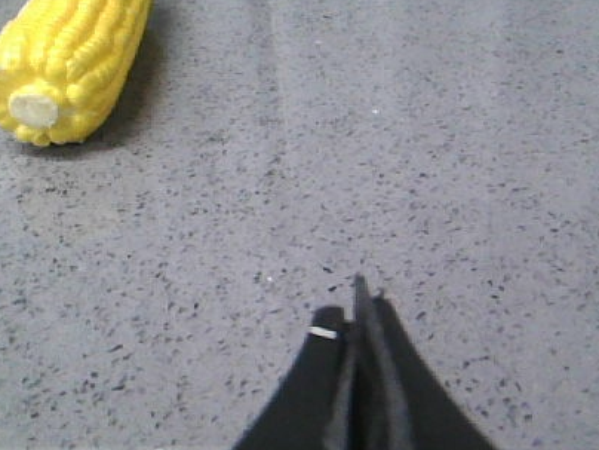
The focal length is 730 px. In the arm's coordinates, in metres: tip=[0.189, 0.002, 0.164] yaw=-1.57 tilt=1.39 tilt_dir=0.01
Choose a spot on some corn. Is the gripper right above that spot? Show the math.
Corn: at (54, 72)
Spot straight below the gripper: below the picture
Offset right in the picture ≈ -0.110 m
Offset up in the picture ≈ 0.162 m
Picture right, in the arm's axes = (cos(yaw), sin(yaw)) = (cos(-1.57), sin(-1.57)) = (0.001, -1.000)
Picture up, in the arm's axes = (-sin(yaw), cos(yaw)) = (1.000, 0.001)
Move = offset right × picture right + offset up × picture up = -0.110 × (0.001, -1.000) + 0.162 × (1.000, 0.001) = (0.162, 0.110) m
Target = tip + move = (0.189, 0.002) + (0.162, 0.110) = (0.351, 0.112) m
Distance to move = √(0.162² + 0.110²) = 0.196 m
Lined up (within 0.02 m)? 0.196 ≥ 0.02, so no
